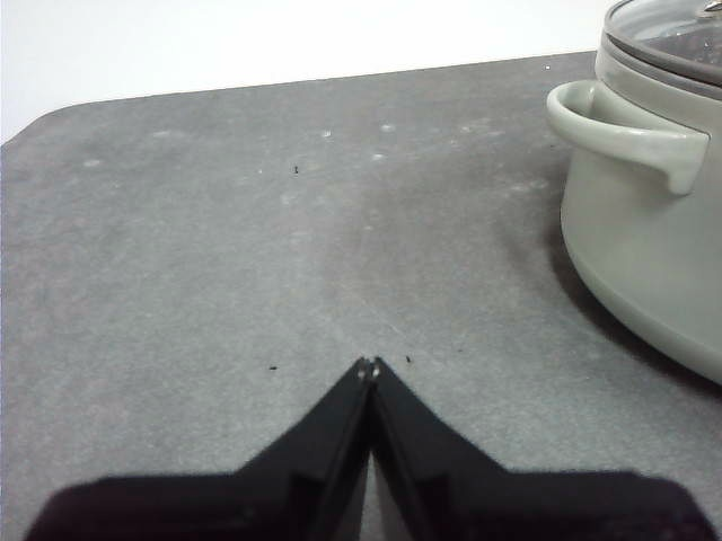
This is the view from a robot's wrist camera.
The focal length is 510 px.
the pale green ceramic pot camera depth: 0.217 meters.
